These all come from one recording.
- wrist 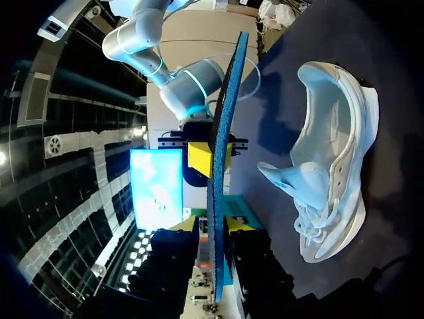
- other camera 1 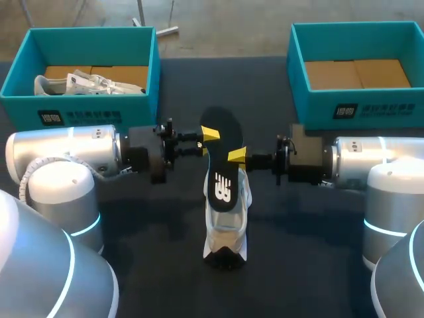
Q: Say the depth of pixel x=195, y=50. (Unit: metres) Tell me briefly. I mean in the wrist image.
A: About 1.74 m from the camera.
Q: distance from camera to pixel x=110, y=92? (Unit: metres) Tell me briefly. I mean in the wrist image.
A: Pixel x=110, y=92 sits about 3.37 m away.
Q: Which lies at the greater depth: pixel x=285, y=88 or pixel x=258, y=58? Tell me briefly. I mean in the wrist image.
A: The more distant is pixel x=258, y=58.
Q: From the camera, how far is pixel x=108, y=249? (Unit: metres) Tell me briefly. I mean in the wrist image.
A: 3.37 m, roughly.
